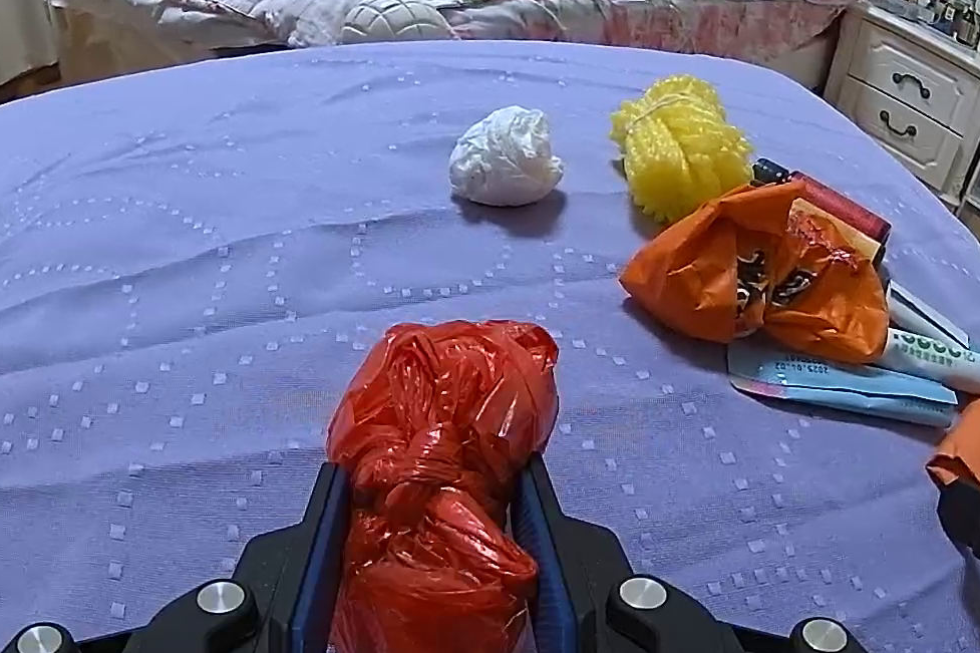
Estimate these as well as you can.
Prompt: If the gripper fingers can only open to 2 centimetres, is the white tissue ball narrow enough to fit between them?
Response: no

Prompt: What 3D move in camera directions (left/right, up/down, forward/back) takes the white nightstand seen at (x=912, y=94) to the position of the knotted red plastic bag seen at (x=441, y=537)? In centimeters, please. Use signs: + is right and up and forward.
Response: -136.8, -69.5, -115.6

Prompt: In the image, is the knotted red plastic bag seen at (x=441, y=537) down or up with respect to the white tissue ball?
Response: down

